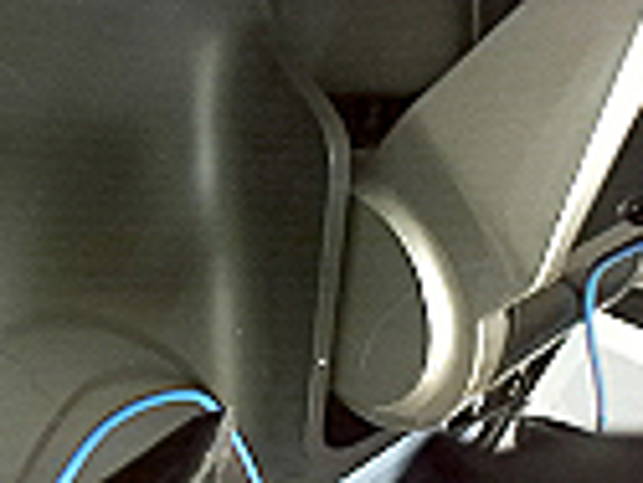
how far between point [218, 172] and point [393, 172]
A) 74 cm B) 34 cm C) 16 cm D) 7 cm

D

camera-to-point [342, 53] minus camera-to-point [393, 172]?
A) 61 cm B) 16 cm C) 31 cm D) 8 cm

D

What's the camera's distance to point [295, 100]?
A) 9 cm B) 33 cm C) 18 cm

C

